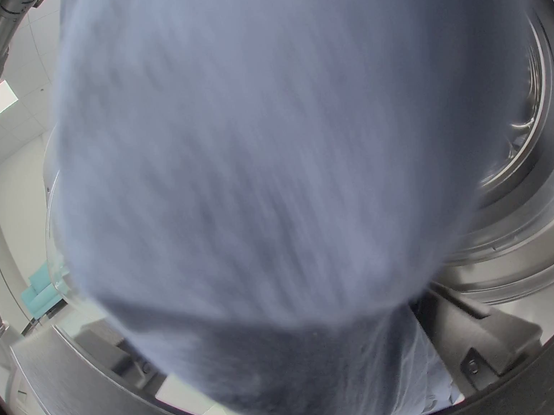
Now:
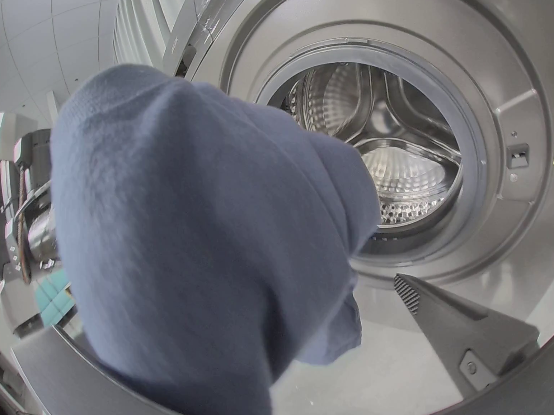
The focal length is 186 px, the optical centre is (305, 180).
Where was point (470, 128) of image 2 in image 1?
moved
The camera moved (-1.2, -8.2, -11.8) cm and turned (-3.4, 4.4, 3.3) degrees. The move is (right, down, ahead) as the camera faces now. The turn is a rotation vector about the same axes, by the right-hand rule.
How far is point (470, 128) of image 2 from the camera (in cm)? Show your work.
Same point in image 1: it moved, so can't triangulate
Depth by eye ≈ 12.2 cm
